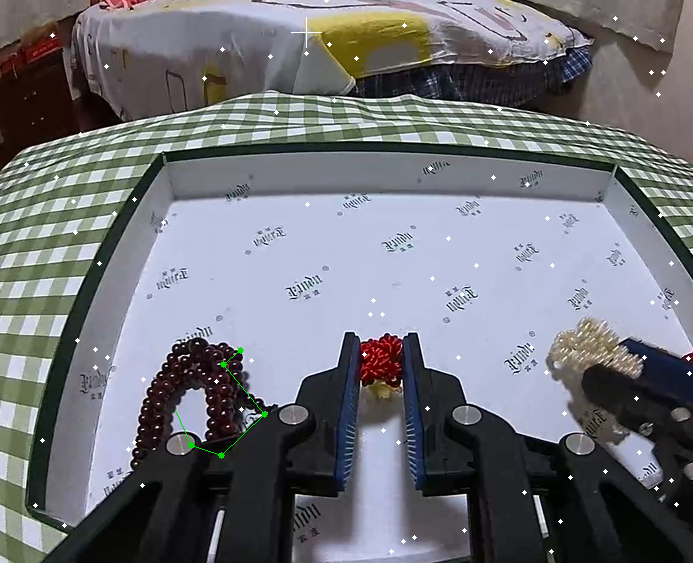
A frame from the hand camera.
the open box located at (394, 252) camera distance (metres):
0.192
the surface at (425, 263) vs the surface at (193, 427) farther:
surface at (425, 263)
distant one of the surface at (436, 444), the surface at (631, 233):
surface at (631, 233)
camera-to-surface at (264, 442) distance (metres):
0.072
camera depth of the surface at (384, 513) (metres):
0.110
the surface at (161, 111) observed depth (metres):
0.710
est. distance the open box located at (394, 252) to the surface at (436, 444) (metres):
0.131
